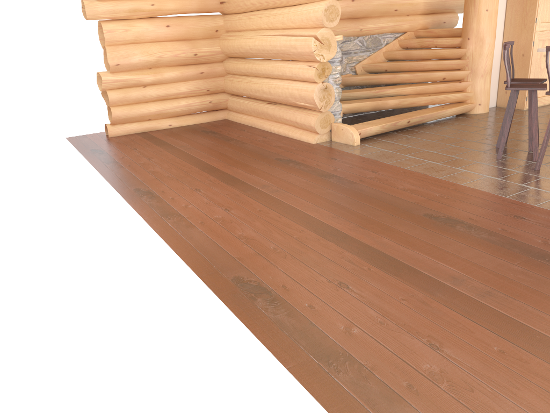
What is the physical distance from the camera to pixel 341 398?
2283mm

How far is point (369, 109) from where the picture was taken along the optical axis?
7724 mm

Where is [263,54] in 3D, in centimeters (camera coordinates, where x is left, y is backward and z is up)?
(19, -784, 251)

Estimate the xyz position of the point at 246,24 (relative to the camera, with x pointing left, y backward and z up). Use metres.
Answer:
(0.49, -8.35, 3.19)

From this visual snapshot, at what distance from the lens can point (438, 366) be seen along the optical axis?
245 centimetres

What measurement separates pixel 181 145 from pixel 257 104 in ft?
5.68

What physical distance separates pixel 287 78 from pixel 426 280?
16.5ft

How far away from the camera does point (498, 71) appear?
883 centimetres

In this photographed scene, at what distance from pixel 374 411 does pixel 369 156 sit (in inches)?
177

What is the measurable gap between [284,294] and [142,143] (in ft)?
18.1

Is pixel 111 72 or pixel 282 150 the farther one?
pixel 111 72

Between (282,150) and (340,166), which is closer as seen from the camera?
(340,166)

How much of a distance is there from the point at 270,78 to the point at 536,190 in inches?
186

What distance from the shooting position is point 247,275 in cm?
349

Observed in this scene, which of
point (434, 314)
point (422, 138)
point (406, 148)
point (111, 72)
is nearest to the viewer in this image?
point (434, 314)

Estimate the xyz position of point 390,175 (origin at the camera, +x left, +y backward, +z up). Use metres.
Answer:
(-1.33, -5.51, 0.36)

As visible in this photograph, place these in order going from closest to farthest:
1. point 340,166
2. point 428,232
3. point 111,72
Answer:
point 428,232 → point 340,166 → point 111,72

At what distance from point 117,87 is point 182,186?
152 inches

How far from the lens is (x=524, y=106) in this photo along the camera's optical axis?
8.57m

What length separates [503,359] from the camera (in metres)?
2.47

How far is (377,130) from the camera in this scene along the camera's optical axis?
284 inches

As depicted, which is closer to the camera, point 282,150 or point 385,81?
point 282,150

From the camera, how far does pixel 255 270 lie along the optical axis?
3549 millimetres
